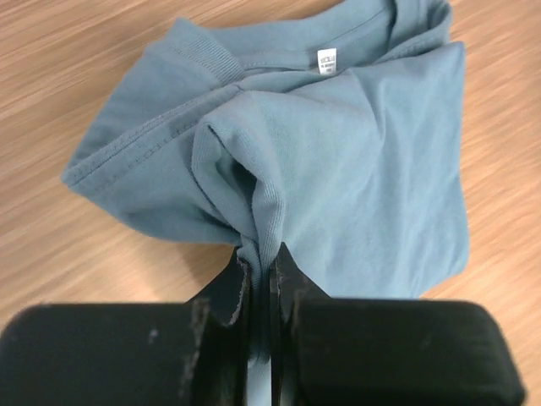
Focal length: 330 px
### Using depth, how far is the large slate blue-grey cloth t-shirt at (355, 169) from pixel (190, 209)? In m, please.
0.107 m

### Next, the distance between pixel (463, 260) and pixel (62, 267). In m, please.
0.310 m

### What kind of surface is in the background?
It is a light brown surface with a wood grain look.

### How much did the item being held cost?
The photo can't tell me that.

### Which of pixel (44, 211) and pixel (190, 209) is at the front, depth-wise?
pixel (190, 209)

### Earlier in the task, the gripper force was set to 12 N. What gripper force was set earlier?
12 N.

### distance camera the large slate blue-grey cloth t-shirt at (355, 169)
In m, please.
0.209 m

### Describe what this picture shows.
A black gripper is pinching a piece of blue-grey fabric that looks like a garment with a small white tag.

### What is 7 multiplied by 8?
7 multiplied by 8 is 56.

